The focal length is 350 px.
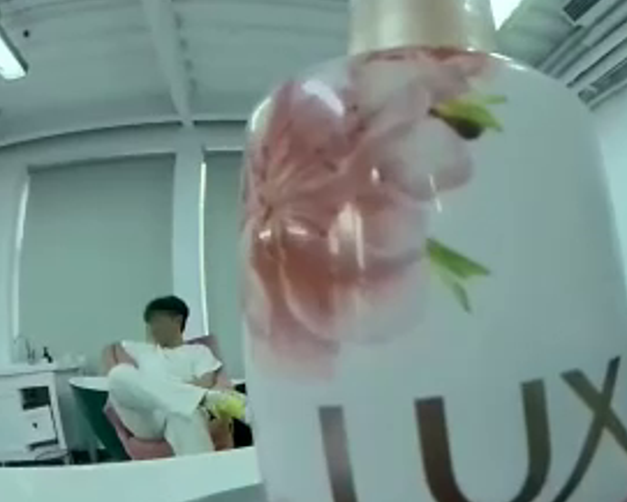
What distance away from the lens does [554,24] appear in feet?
6.589

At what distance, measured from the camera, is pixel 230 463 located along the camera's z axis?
0.674 m

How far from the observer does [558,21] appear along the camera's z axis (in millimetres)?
1975

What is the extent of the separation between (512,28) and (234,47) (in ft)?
6.667

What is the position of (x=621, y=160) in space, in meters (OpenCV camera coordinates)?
(2.289, -0.846, 2.017)

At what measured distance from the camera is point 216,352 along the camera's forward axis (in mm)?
2167

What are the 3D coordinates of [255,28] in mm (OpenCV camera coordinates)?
(-500, -1546, 2486)

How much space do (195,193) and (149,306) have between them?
1.398m

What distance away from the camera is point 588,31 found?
5.791 ft

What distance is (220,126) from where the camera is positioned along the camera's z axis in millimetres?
3410

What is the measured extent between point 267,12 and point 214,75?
0.786 m

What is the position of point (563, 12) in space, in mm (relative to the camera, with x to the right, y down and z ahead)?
(1419, -1677, 1719)

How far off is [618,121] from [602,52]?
64.8 centimetres

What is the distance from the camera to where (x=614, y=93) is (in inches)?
80.40

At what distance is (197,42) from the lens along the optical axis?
2.601 m

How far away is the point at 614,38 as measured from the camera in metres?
1.598
